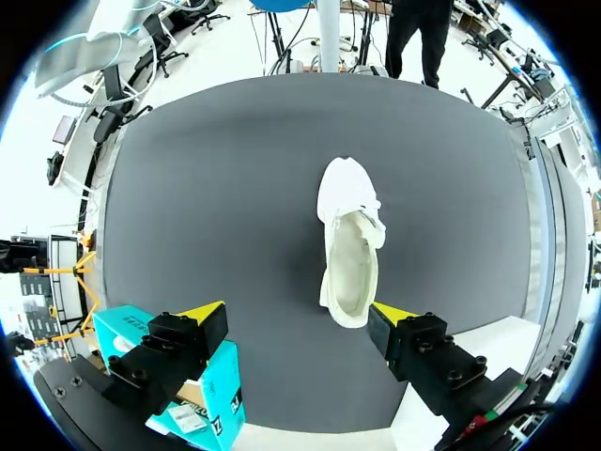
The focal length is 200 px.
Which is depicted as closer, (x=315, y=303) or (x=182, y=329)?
(x=182, y=329)

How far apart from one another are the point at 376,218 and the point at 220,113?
48.0 centimetres

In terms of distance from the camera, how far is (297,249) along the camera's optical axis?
377 mm

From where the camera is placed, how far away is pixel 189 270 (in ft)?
1.317

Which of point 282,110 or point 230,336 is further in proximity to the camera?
point 282,110

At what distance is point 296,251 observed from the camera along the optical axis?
0.377m

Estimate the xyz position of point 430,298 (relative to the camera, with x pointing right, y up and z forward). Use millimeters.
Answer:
(279, -143, 333)

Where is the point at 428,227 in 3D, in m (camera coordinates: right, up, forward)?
(0.271, 0.005, 0.349)

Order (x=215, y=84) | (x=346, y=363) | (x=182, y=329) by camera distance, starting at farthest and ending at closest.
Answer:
(x=215, y=84) > (x=346, y=363) > (x=182, y=329)

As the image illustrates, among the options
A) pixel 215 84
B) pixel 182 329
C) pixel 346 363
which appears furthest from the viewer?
pixel 215 84

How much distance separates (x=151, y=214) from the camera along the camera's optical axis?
0.432 m

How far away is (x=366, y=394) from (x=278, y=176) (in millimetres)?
536

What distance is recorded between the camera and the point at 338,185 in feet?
1.044

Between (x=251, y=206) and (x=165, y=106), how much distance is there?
53.9 cm

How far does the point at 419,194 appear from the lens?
0.358 meters

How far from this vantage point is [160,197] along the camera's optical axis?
0.432 m

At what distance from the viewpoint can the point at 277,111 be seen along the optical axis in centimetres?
41.3

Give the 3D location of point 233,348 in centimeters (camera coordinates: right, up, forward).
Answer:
(-14.0, -25.2, 35.6)

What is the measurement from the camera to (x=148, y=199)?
43.8 centimetres

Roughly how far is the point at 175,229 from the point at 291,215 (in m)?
0.289

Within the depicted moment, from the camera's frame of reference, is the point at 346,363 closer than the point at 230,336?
Yes

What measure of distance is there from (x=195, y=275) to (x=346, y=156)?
1.376 feet

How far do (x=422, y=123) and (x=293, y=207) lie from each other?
0.387 metres
